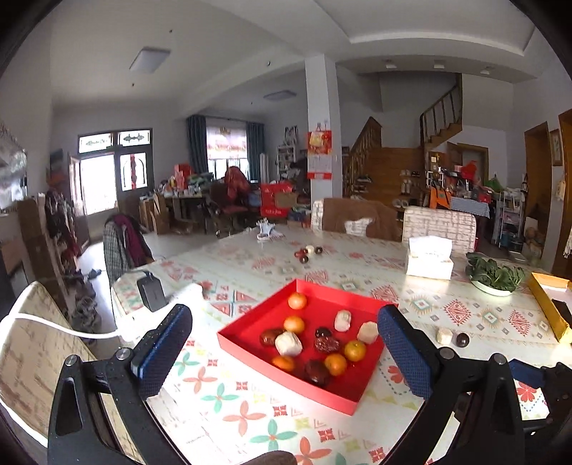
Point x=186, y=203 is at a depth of 160.1 inches.
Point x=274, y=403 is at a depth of 8.8 inches.
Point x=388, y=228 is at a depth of 39.9 inches.
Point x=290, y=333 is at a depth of 12.2 inches.
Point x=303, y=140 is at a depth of 245.7 inches.
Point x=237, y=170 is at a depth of 143.2 inches.
